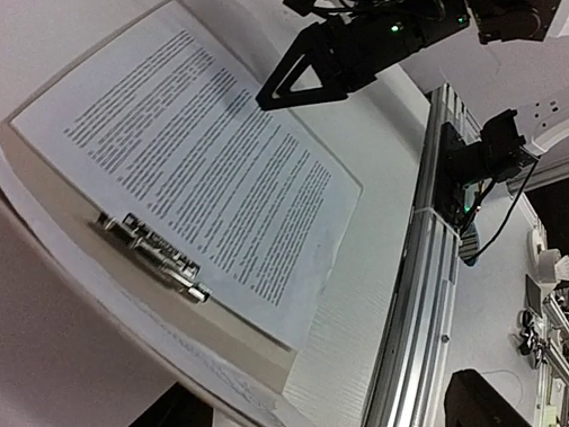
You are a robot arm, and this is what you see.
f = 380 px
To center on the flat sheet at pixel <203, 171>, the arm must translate left.
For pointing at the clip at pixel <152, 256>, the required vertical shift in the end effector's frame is down.
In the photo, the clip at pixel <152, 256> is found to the left of the gripper.
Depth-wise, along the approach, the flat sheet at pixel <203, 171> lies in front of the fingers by 23.6 centimetres.
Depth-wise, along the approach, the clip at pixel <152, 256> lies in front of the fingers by 16.0 centimetres.
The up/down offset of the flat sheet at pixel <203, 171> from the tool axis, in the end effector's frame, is 2.7 centimetres down.
